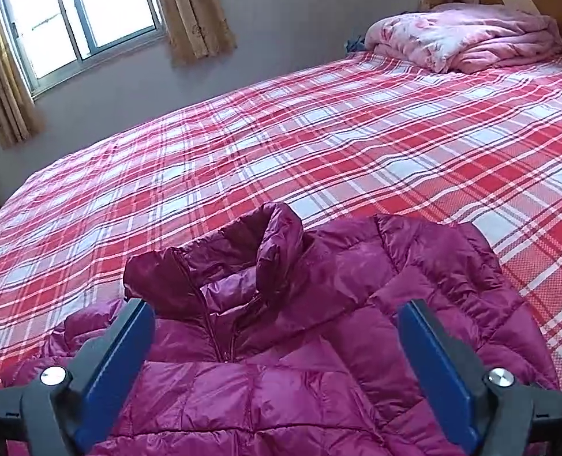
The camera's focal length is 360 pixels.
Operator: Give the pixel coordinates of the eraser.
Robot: eraser not visible
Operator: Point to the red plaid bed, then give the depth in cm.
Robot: (x=386, y=154), 51 cm
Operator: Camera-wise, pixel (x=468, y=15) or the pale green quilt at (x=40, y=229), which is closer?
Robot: no pale green quilt in view
